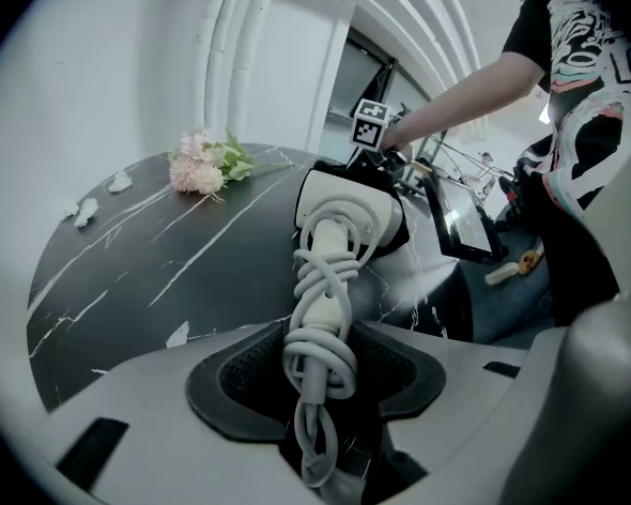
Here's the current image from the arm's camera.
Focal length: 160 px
distant one of the spot at (x=193, y=151), the spot at (x=200, y=303)	spot at (x=193, y=151)
the spot at (x=200, y=303) → the spot at (x=215, y=226) length (centimetres)	10.1
the spot at (x=410, y=239) z-depth (centimetres)	25.5
larger camera distance the spot at (x=215, y=226) or the spot at (x=364, y=305)	spot at (x=215, y=226)
